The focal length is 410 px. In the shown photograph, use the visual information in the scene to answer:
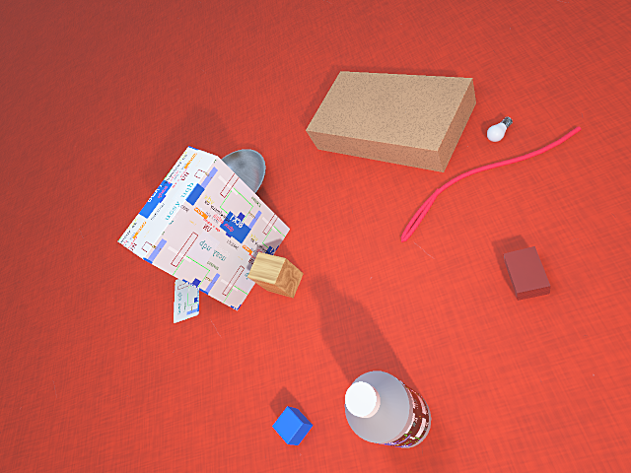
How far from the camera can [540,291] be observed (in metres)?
0.49

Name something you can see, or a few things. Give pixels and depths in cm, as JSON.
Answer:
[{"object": "card", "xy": [185, 302], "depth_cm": 74.5}, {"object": "bottle", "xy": [386, 411], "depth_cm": 39.2}, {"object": "block", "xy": [526, 273], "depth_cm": 49.8}, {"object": "bulb", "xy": [499, 130], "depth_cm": 61.0}]

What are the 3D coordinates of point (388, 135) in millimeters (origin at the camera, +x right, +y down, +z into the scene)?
(116, -159, 650)

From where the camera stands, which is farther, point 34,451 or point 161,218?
point 34,451

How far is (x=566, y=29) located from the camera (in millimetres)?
670

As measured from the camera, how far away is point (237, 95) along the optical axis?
38.46 inches

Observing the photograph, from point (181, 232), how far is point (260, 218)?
0.460ft

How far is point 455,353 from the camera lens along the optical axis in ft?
1.69

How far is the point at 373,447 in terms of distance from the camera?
19.95 inches

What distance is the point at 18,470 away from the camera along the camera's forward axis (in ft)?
2.39

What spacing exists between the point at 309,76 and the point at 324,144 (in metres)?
0.23

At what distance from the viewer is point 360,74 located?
74.4 centimetres

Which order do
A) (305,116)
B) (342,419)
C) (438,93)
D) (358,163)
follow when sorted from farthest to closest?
1. (305,116)
2. (358,163)
3. (438,93)
4. (342,419)

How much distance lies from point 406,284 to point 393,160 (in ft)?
0.71

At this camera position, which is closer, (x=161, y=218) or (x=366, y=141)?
(x=161, y=218)

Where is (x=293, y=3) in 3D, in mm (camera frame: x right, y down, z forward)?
(-56, -596, 1060)

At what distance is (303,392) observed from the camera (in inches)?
22.69

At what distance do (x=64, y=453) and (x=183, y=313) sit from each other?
299 mm
